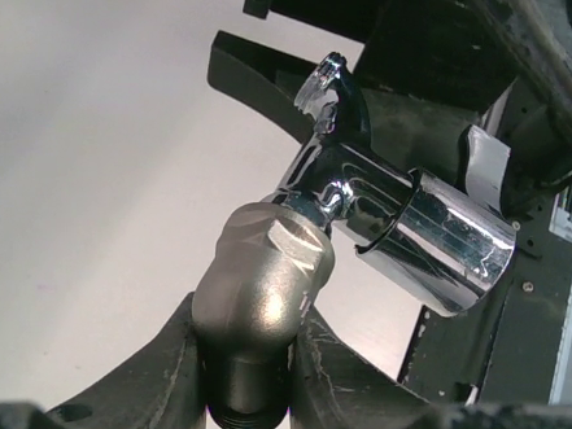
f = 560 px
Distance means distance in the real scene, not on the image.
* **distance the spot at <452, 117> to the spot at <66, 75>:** 34.6 centimeters
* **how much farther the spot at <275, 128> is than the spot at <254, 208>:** 36.4 centimeters
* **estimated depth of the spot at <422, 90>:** 19.9 centimeters
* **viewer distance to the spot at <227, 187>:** 44.5 centimeters
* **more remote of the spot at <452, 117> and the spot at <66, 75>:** the spot at <66, 75>
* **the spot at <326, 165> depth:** 13.3 centimeters
